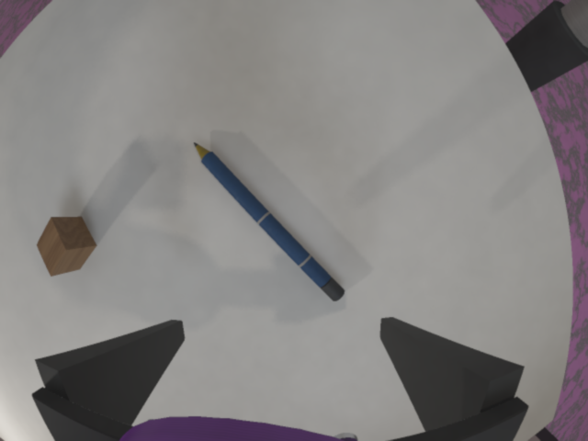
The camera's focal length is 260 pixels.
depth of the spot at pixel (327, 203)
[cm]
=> 16.0
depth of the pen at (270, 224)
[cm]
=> 15.2
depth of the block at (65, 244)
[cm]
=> 13.7
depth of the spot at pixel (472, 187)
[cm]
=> 15.4
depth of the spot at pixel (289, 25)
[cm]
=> 15.8
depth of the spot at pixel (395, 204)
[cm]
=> 15.8
